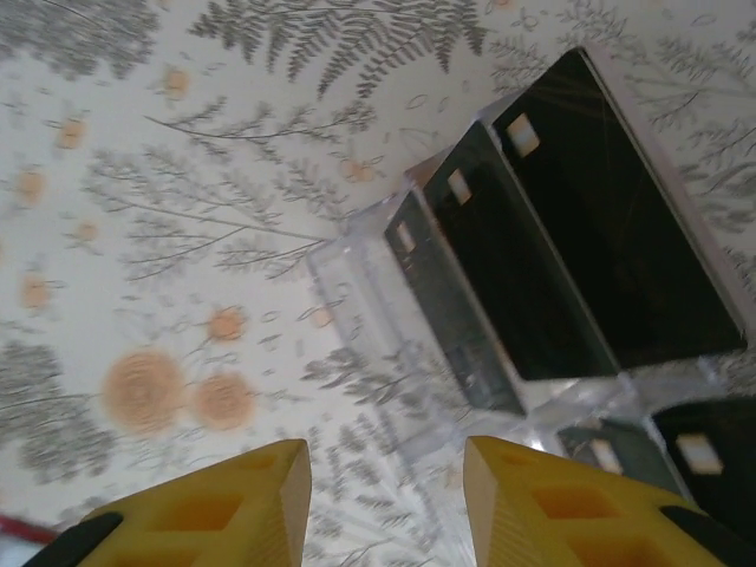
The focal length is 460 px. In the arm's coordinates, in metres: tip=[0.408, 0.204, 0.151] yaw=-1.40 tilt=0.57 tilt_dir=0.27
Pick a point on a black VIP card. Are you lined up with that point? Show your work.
Black VIP card: pixel (597, 197)
Spot straight below the gripper: (400, 392)
Error right in the image ≈ 0.059 m
Error up in the image ≈ 0.063 m
Image right, in the arm's axes = (cos(yaw), sin(yaw)) = (cos(-1.40), sin(-1.40)) = (0.170, -0.985)
Image up, in the arm's axes = (-sin(yaw), cos(yaw)) = (0.985, 0.170)
Move = error right · image right + error up · image up = 0.059 · (0.170, -0.985) + 0.063 · (0.985, 0.170) = (0.072, -0.047) m
Goal = tip + move = (0.408, 0.204) + (0.072, -0.047) = (0.480, 0.157) m
Distance to move = √(0.072² + (-0.047)²) = 0.086 m
Lined up (within 0.02 m)? 0.086 ≥ 0.02, so no
